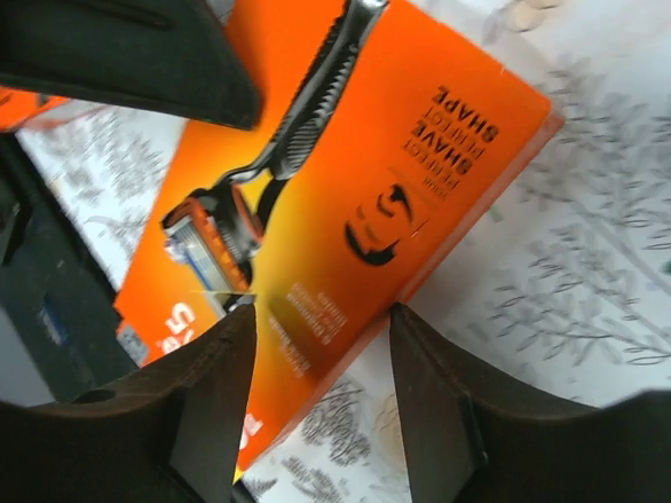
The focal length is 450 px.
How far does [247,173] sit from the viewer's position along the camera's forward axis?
0.154 meters

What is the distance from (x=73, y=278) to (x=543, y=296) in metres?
0.276

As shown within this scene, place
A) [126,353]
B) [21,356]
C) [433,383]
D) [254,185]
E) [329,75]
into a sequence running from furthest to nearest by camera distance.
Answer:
1. [21,356]
2. [126,353]
3. [254,185]
4. [329,75]
5. [433,383]

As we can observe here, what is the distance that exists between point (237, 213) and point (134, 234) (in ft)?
0.336

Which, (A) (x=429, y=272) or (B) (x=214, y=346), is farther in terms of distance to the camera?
(A) (x=429, y=272)

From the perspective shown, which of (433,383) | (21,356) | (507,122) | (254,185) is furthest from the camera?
(21,356)

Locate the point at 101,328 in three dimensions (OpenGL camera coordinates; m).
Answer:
(-0.147, -0.048, -0.277)

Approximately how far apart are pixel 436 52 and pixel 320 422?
148mm

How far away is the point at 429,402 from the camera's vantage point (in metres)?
0.089

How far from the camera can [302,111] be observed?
0.138 m

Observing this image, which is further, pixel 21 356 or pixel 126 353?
pixel 21 356

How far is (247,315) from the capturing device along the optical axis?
0.432ft

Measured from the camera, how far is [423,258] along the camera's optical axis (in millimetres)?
126

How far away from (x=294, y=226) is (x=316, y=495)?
0.128 meters

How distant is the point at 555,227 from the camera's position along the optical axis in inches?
5.02

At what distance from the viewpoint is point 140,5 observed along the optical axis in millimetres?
117

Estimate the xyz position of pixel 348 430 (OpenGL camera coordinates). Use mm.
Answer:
(5, -73, -182)

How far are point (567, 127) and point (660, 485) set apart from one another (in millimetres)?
109

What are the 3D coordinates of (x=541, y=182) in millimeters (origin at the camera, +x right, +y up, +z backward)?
(58, 19, -128)

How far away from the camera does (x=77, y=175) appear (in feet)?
0.830

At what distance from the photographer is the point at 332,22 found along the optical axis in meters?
0.127

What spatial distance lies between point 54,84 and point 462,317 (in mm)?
136

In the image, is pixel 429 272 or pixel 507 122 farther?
pixel 429 272
